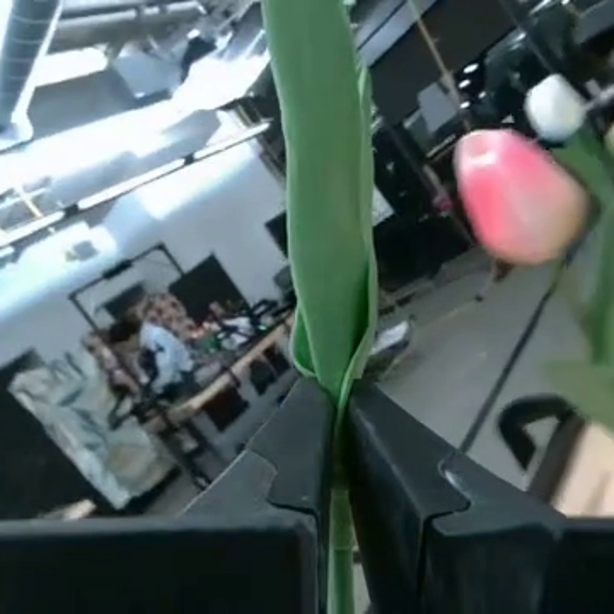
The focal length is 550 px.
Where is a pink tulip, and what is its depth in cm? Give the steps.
Location: (524, 198)
Opposite edges: (459, 143), (565, 249)
Size in pixels = √((565 - 459)² + (249 - 143)²) = 150 px
Actual size ≈ 5.1 cm
Distance = focal length · actual size / size in pixels = 550 · 5.1 / 150 = 18.7 cm
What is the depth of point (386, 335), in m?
4.850
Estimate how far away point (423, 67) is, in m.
4.672
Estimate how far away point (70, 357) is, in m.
4.142
